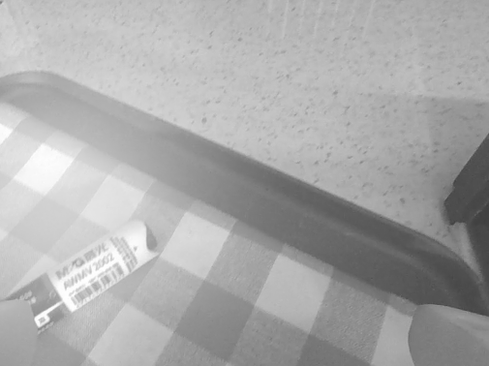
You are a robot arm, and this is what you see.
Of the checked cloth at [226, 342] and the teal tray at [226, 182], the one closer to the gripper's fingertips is the checked cloth.
